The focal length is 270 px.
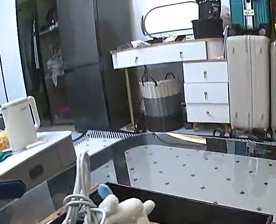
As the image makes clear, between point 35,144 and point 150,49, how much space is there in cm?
127.0

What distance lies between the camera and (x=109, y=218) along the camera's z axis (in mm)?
200

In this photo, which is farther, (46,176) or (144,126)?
(144,126)

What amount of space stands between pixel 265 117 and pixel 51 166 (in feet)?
4.781

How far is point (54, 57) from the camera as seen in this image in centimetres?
277.4

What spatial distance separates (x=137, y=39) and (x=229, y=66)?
1109 millimetres

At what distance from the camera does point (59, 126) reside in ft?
9.709

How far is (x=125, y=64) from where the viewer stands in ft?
7.480

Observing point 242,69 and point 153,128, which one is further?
point 153,128

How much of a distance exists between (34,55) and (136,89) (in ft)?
4.368

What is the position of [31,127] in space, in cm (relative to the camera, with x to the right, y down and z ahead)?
(-50.9, 4.6, 119.0)

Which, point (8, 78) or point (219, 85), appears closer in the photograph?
point (219, 85)

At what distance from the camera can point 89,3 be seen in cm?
224.4

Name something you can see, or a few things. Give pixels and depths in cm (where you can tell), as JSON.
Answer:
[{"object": "coiled white cable", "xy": [83, 219]}, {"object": "white kettle", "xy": [21, 124], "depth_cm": 114.8}]

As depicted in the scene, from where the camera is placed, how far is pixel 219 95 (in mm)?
1914

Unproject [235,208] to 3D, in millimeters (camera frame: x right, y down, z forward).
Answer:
(84, 83, 207)

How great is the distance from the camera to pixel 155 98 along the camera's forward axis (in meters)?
2.191

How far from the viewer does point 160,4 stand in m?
2.411
